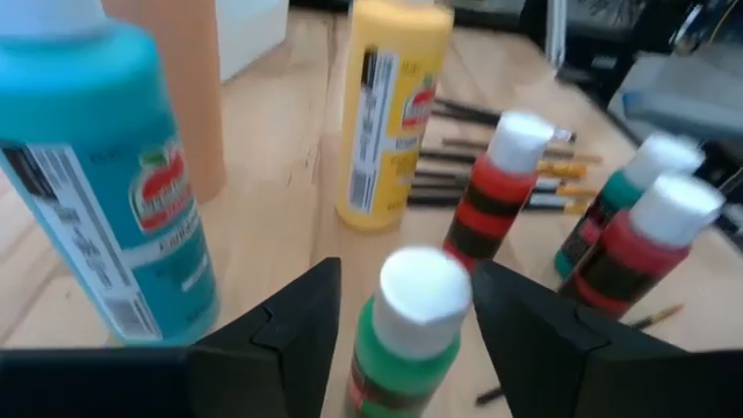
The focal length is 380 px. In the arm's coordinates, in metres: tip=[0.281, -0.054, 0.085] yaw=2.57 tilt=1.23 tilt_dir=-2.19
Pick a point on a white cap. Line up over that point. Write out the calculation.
White cap: at (423, 304)
Where the gripper would land: (409, 277)
Error right in the picture ≈ 0.003 m
Error up in the picture ≈ -0.010 m
Picture right, in the arm's axes = (cos(yaw), sin(yaw)) = (cos(2.57), sin(2.57)) = (-0.841, 0.541)
Picture up, in the arm's axes = (-sin(yaw), cos(yaw)) = (-0.541, -0.841)
Move = error right × picture right + error up × picture up = 0.003 × (-0.841, 0.541) + (-0.010) × (-0.541, -0.841) = (0.003, 0.010) m
Goal = tip + move = (0.281, -0.054) + (0.003, 0.010) = (0.284, -0.044) m
Length of the move = √(0.003² + 0.010²) = 0.010 m
Already lined up (within 0.02 m)? 0.010 < 0.02, so yes
